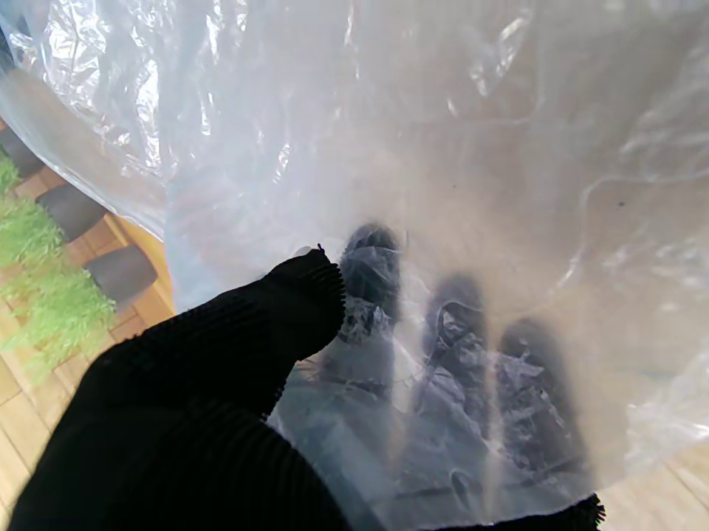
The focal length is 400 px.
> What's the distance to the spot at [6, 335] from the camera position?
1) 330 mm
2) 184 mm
1
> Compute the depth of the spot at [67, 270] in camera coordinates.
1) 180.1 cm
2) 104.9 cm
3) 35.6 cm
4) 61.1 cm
3
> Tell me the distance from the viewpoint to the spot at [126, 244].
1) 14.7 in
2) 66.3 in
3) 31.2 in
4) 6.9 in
1
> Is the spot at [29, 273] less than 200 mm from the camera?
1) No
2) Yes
1
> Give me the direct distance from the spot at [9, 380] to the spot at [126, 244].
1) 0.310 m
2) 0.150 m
2
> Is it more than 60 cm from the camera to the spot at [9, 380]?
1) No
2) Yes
1
